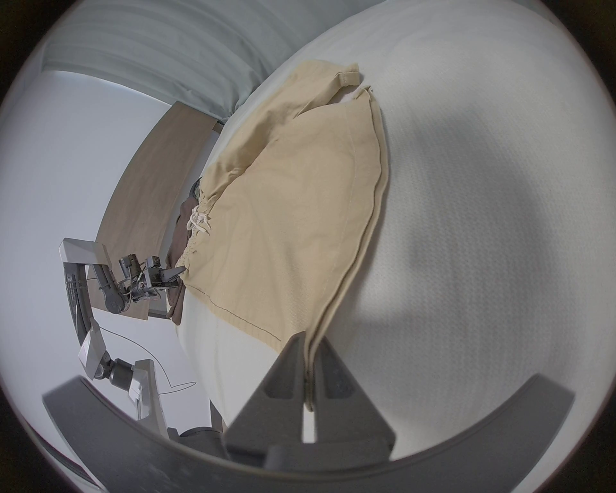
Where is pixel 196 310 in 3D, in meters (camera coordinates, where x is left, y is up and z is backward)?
(0.231, -0.132, -0.293)

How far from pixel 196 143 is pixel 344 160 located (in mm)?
1335

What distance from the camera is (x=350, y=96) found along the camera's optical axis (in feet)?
0.441

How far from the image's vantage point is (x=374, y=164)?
0.094 metres

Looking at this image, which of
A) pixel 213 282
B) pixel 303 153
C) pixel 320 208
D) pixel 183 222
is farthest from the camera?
pixel 183 222

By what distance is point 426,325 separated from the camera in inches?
2.39

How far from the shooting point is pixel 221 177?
0.922 feet

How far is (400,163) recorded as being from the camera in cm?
8.8

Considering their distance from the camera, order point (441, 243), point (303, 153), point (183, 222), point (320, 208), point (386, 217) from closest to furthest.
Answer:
point (441, 243) < point (386, 217) < point (320, 208) < point (303, 153) < point (183, 222)

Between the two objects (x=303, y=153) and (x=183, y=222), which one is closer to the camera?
(x=303, y=153)

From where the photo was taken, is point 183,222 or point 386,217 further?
point 183,222

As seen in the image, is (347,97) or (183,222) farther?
(183,222)

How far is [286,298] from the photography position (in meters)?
0.113

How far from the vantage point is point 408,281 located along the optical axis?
0.236ft

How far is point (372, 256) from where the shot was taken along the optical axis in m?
0.087

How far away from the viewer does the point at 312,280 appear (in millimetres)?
106

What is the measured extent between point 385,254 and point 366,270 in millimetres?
14

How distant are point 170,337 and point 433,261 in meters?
1.148

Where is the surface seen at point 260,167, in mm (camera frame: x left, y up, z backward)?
(64, 108, -208)

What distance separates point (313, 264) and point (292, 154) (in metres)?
0.119

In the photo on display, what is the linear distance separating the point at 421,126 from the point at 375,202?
65 millimetres

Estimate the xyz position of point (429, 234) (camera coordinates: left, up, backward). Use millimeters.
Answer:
(-59, 6, -70)

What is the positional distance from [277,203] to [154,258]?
0.422 metres
